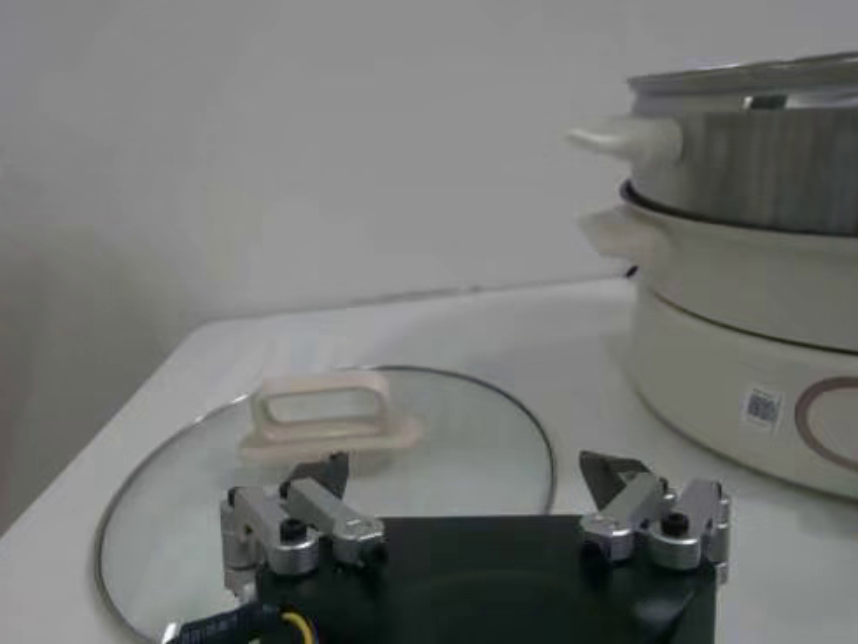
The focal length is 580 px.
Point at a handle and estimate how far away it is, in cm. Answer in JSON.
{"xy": [638, 139], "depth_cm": 31.1}
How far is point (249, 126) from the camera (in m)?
0.601
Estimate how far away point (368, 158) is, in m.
0.617
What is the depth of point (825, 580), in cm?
26.4
